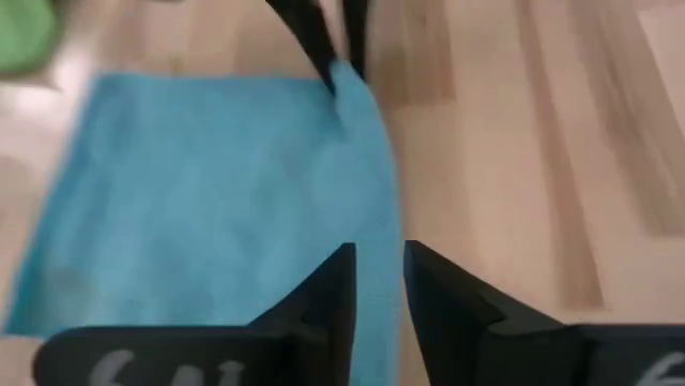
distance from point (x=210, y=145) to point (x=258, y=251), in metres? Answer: ~0.074 m
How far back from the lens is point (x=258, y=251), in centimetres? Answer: ~16.8 cm
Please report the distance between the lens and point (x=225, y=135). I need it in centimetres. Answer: ~20.0 cm
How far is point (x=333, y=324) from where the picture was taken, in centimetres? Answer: ~6.0 cm
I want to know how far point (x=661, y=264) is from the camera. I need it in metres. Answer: ~0.127 m
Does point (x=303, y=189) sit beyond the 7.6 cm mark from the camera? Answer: yep
